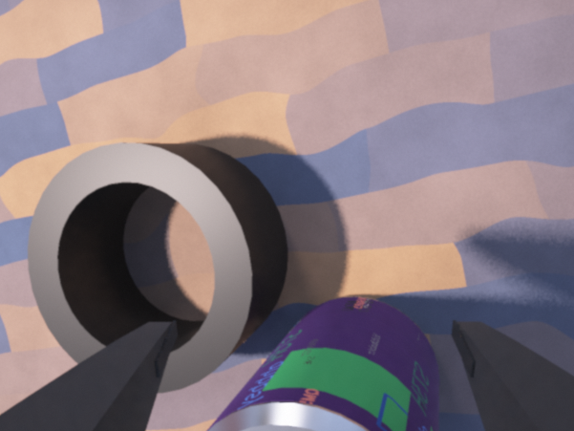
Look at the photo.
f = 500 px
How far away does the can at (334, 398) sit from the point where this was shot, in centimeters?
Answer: Roughly 14.0 centimeters.
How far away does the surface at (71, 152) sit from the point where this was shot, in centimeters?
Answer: Roughly 27.4 centimeters.
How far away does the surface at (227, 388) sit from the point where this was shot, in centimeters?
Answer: Roughly 26.4 centimeters.
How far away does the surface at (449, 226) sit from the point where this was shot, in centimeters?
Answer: Roughly 22.0 centimeters.
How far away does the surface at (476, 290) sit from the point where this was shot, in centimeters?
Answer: Roughly 22.0 centimeters.
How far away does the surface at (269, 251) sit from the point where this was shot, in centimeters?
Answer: Roughly 22.0 centimeters.
